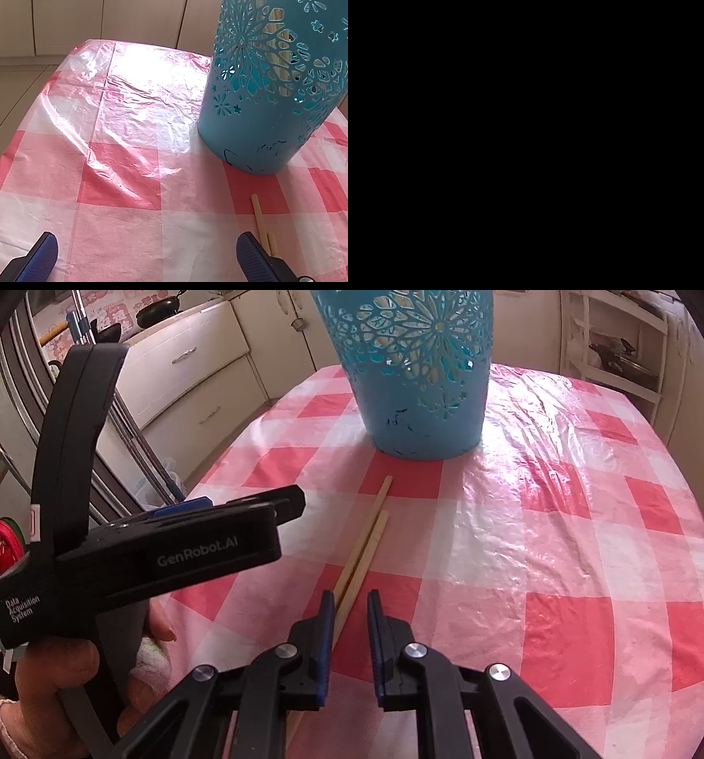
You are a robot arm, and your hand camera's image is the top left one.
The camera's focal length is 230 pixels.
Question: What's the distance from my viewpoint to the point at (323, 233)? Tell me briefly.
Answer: Estimated at 16.0 cm.

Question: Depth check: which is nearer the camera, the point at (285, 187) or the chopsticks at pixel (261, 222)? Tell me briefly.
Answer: The chopsticks at pixel (261, 222), it seems.

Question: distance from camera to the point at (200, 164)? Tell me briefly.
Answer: Close to 18.4 cm.

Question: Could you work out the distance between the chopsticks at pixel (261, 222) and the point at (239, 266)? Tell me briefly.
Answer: Best guess: 4.1 cm.

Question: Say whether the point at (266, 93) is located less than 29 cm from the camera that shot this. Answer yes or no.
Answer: Yes.

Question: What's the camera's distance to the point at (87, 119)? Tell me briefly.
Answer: Looks like 18.9 cm.

